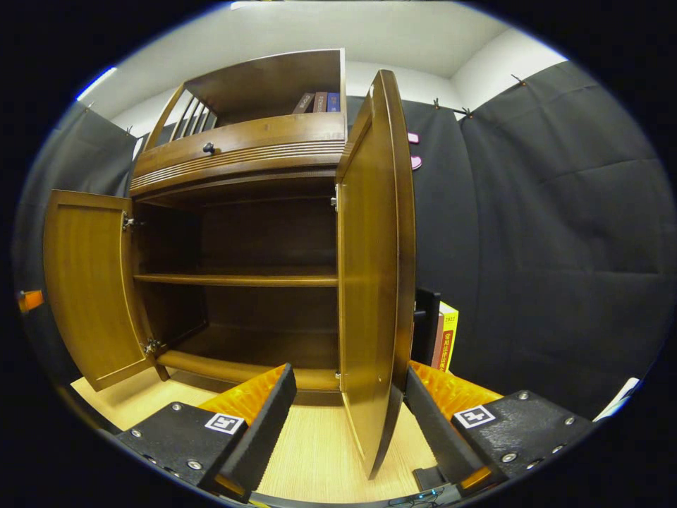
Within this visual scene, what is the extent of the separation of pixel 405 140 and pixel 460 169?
4.023 ft

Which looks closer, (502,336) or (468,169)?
(502,336)

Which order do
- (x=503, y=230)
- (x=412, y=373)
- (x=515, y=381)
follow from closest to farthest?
(x=412, y=373), (x=515, y=381), (x=503, y=230)

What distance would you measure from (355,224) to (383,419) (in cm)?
21.2

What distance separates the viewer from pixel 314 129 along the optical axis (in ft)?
1.407

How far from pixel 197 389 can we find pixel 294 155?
72.6 cm

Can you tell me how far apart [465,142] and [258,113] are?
1235 millimetres

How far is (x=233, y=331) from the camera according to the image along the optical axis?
29.44 inches

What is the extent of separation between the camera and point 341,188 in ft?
1.209

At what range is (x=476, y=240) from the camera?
0.982 m

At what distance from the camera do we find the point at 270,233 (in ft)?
2.432

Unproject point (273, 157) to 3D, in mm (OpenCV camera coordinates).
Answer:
(-132, -221, 409)

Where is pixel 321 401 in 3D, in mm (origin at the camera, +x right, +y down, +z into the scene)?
(-48, 439, 481)

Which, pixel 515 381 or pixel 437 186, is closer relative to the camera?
pixel 515 381

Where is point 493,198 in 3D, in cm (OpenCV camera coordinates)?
(76.4, -31.8, 90.7)

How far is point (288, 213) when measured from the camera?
0.741m

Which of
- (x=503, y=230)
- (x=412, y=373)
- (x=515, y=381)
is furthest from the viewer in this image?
(x=503, y=230)

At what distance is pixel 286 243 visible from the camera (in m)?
0.739

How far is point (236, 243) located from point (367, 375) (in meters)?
0.706

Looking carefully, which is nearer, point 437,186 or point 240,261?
point 240,261

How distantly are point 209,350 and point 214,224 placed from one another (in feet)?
1.651

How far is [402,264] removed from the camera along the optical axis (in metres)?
0.111

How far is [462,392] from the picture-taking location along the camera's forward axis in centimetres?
8.1
